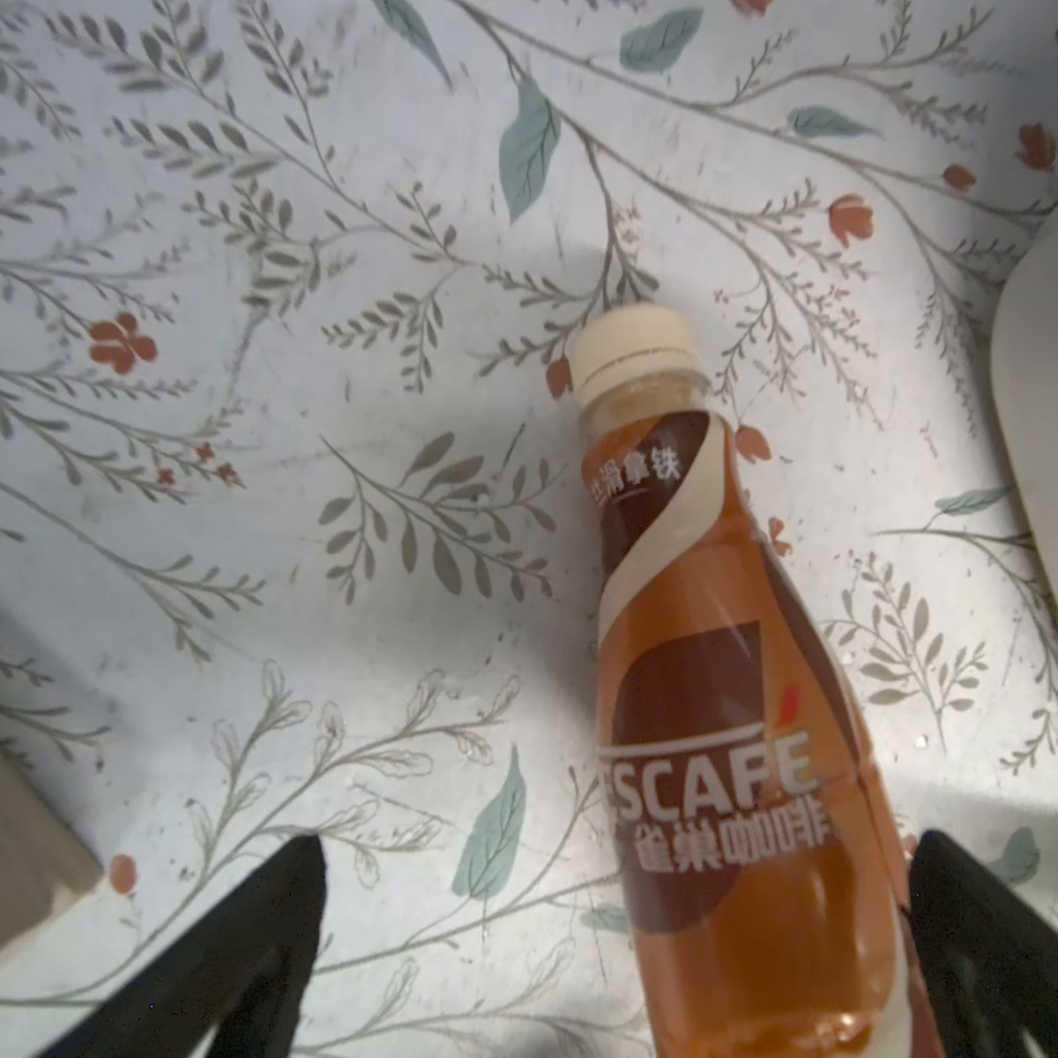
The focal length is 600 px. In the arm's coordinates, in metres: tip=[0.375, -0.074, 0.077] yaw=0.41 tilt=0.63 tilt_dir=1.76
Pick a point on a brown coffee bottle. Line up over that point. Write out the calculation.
Brown coffee bottle: at (720, 659)
Going straight down, the gripper lands at: (571, 776)
Error right in the image ≈ 0.025 m
Error up in the image ≈ 0.030 m
Image right, in the arm's axes = (cos(yaw), sin(yaw)) = (cos(0.41), sin(0.41)) = (0.917, 0.399)
Image up, in the arm's axes = (-sin(yaw), cos(yaw)) = (-0.399, 0.917)
Move = error right · image right + error up · image up = 0.025 · (0.917, 0.399) + 0.030 · (-0.399, 0.917) = (0.011, 0.037) m
Target = tip + move = (0.375, -0.074) + (0.011, 0.037) = (0.386, -0.037) m
Distance to move = √(0.011² + 0.037²) = 0.039 m
Lined up already (within 0.02 m)? 0.039 ≥ 0.02, so no
